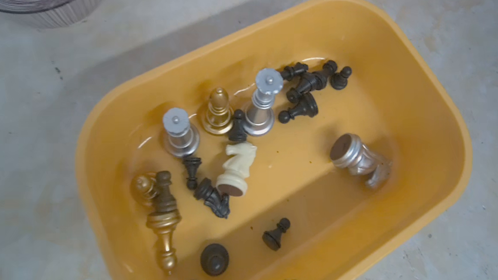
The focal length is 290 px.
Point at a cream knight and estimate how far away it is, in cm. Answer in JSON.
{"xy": [237, 167], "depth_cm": 22.2}
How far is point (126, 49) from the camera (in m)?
0.259
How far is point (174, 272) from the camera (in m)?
0.210
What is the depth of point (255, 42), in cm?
21.2
